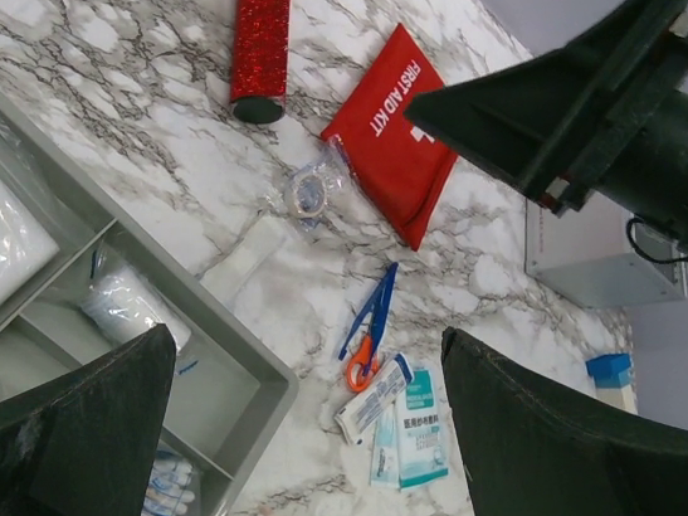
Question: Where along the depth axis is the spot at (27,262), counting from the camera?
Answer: About 8.9 in.

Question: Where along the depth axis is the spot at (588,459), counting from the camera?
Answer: About 2.6 in.

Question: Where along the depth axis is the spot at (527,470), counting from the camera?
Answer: About 3.4 in.

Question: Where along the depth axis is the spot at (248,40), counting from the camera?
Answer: About 13.7 in.

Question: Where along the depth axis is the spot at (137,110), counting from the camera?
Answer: About 12.2 in.

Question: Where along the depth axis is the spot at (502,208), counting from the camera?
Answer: About 23.1 in.

